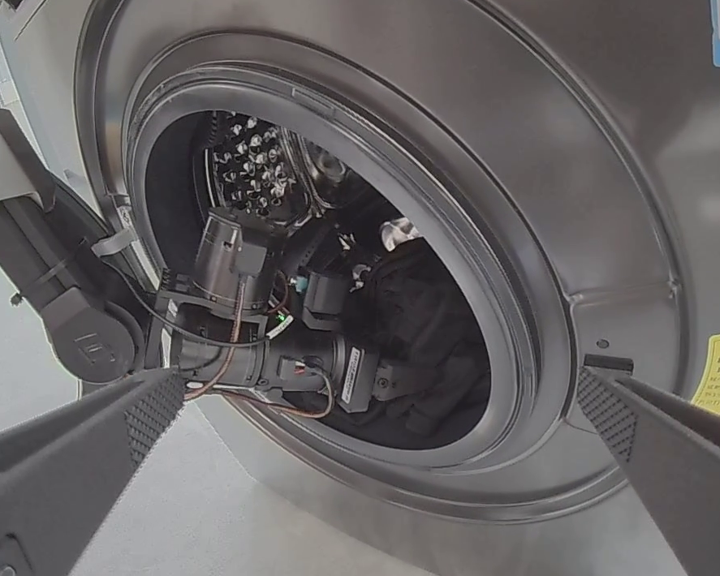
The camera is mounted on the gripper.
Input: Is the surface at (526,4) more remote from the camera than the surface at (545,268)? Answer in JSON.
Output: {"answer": false}
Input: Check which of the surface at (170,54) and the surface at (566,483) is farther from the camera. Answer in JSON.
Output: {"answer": "surface at (566,483)"}
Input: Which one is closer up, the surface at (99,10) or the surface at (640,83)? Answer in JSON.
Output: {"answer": "surface at (640,83)"}
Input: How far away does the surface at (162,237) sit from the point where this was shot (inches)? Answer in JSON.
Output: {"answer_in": 13.2}
